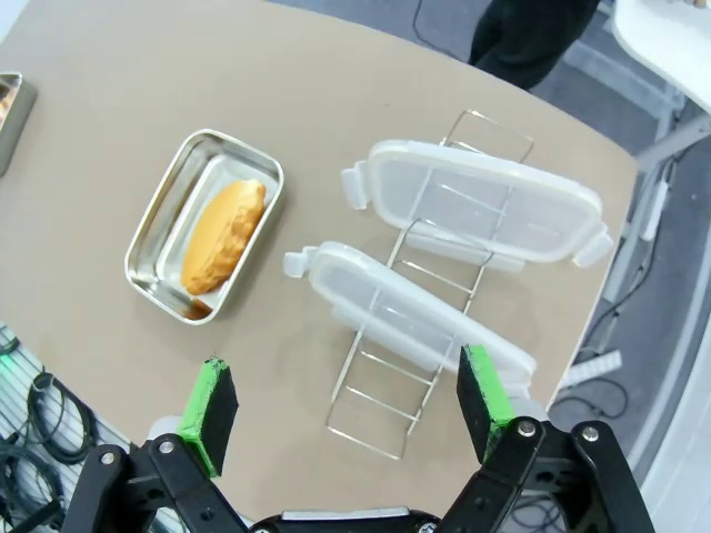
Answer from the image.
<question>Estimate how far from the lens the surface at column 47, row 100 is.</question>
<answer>55.9cm</answer>
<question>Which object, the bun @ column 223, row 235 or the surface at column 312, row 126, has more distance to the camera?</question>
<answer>The surface at column 312, row 126</answer>
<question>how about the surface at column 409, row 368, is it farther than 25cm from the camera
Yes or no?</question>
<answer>Yes</answer>
